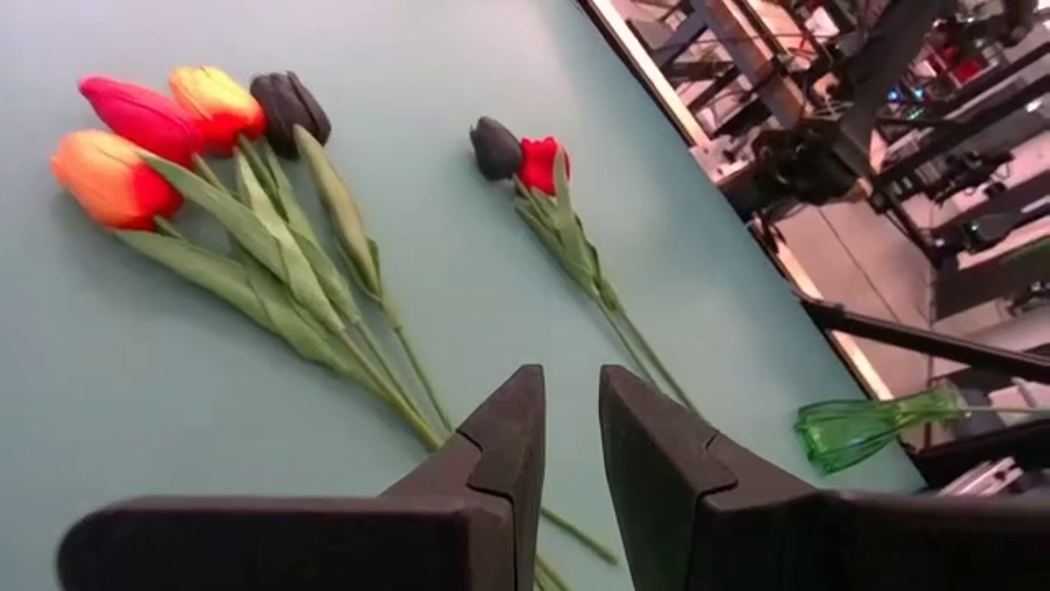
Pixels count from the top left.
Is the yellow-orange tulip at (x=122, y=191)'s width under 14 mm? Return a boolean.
False
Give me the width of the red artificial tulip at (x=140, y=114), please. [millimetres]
23
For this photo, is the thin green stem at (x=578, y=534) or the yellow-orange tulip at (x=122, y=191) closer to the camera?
yellow-orange tulip
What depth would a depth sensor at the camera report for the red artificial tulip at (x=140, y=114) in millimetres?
223
